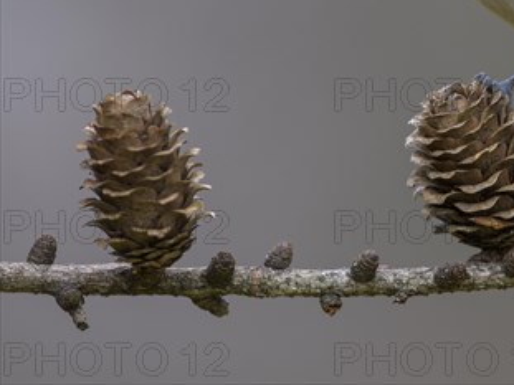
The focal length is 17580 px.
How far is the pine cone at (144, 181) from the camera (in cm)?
413.3
